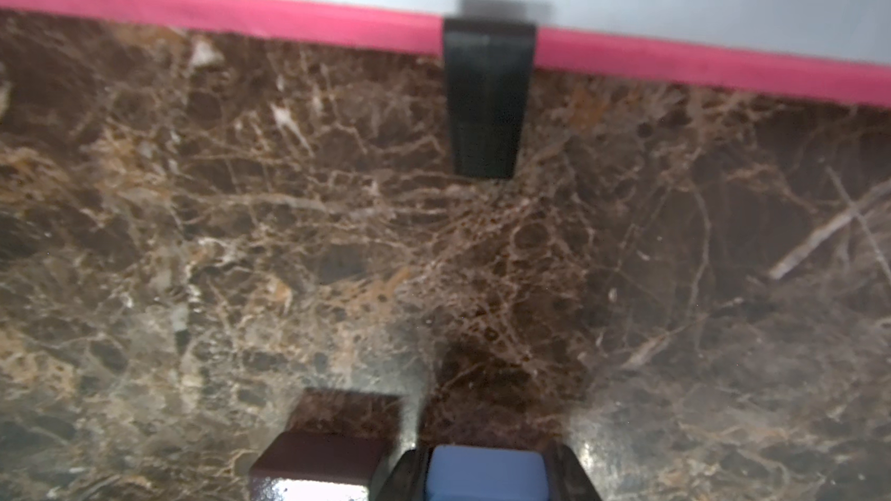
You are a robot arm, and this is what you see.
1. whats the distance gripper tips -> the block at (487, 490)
1.4 centimeters
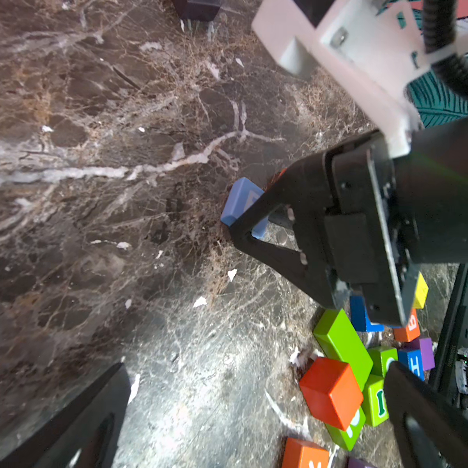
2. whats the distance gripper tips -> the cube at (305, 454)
11.8 centimeters
